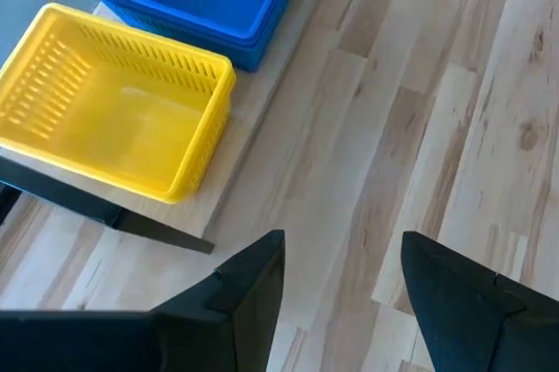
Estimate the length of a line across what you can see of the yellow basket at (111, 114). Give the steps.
Actual size ≈ 11.7 cm
Edges: (82, 175), (133, 29)
Size in pixels = √((133 - 82)² + (175 - 29)²) = 155 px
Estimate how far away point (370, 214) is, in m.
0.345
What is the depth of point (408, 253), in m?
0.100
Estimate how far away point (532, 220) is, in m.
0.349
